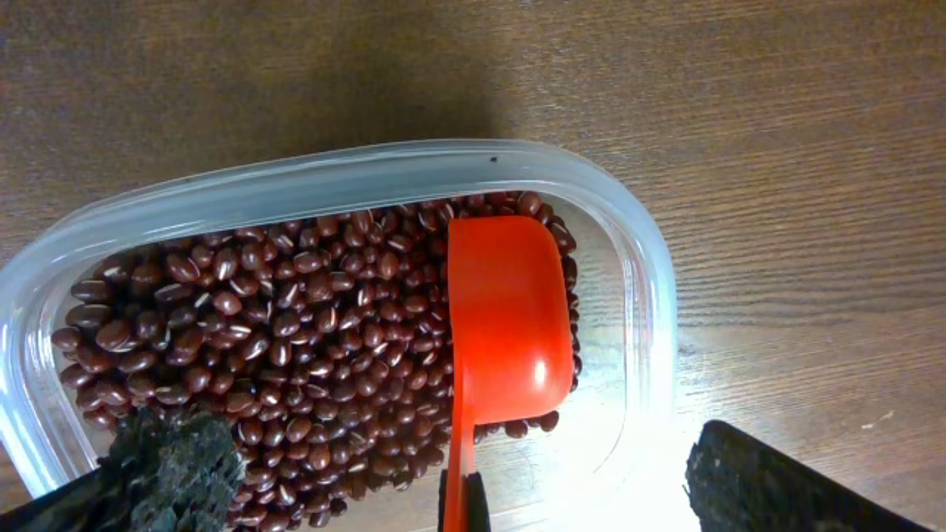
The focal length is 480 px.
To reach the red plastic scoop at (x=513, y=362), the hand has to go right.
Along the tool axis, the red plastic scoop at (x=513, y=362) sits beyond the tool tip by 2.9 centimetres.
